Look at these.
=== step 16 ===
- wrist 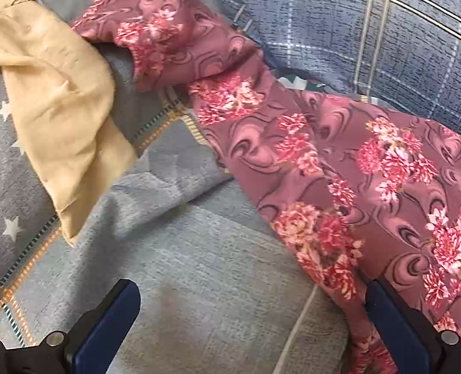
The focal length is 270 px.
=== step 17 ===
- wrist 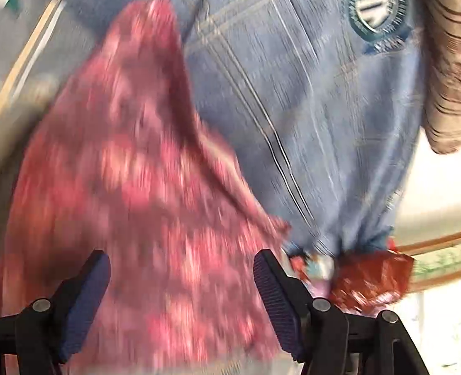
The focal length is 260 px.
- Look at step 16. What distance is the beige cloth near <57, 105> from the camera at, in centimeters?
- Around 13.7 centimeters.
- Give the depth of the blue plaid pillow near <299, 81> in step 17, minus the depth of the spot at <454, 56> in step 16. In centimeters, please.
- 15.2 centimeters.
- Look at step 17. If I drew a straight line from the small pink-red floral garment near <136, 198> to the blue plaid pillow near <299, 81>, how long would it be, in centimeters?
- Around 24.0 centimeters.
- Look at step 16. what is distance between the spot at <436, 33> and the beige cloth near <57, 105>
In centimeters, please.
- Around 28.3 centimeters.
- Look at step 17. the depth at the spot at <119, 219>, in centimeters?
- Around 15.4 centimeters.
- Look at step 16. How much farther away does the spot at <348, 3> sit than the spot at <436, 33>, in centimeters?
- Around 3.0 centimeters.
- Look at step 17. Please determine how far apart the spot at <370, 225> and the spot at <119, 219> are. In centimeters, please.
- Around 82.7 centimeters.
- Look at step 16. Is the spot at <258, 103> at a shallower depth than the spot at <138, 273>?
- Nope.
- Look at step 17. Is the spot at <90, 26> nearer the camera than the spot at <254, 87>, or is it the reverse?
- The spot at <90, 26>.
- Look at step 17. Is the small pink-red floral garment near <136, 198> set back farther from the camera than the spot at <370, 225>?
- Nope.
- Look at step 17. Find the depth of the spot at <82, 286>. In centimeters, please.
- Around 7.7 centimeters.
